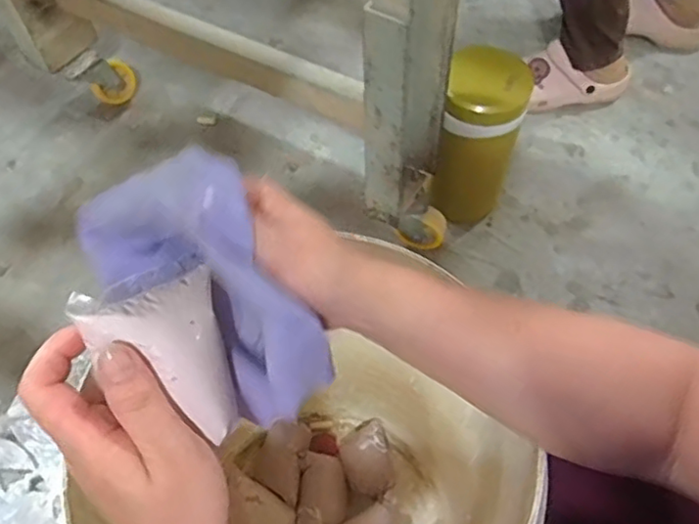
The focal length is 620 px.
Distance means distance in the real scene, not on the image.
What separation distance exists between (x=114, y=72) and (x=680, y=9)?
3.265 ft

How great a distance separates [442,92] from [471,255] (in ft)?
0.87

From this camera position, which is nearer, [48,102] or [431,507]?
[431,507]

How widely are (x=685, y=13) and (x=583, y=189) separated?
1.411 ft

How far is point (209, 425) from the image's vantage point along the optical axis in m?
0.30

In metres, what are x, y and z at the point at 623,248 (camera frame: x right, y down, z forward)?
(0.395, -0.019, 0.901)

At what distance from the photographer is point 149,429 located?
272 mm

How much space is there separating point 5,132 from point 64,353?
922mm

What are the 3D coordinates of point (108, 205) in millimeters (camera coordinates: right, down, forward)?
(-116, -27, 300)

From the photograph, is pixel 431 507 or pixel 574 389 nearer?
pixel 574 389

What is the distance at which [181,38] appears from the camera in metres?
0.83

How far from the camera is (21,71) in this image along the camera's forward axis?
1.12 metres

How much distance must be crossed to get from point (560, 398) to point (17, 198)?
2.963 feet

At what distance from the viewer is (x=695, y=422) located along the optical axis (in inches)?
12.65

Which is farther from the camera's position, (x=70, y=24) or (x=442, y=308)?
(x=70, y=24)

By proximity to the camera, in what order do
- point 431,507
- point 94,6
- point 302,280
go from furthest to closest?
point 94,6 > point 431,507 > point 302,280

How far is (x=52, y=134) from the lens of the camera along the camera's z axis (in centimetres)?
103.7

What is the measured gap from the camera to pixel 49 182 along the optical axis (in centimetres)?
97.9

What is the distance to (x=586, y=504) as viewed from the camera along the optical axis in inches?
17.06

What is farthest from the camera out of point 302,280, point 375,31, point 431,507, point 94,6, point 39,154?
point 39,154

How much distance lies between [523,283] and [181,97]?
652 millimetres

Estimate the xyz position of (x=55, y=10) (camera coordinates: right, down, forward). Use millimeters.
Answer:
(-442, -379, 939)

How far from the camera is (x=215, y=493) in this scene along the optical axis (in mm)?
289
